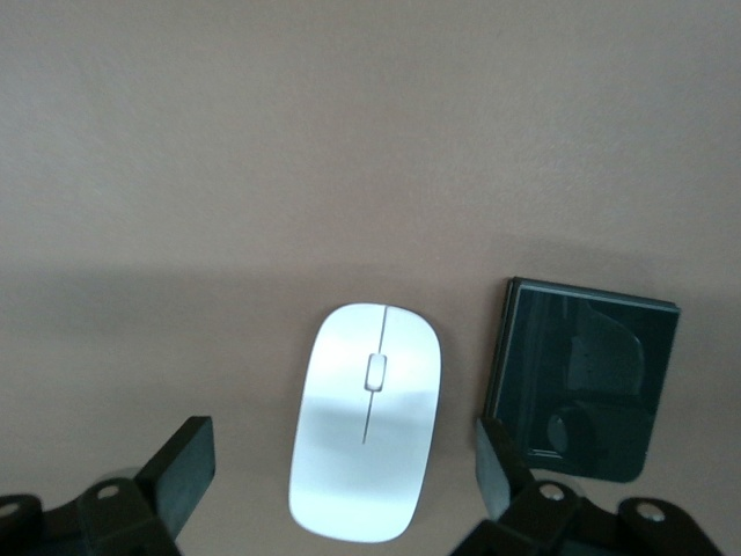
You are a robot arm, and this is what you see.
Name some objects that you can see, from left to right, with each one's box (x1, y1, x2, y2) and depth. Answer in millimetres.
white computer mouse: [289, 303, 441, 542], 182 mm
black glossy square box: [484, 278, 680, 482], 188 mm

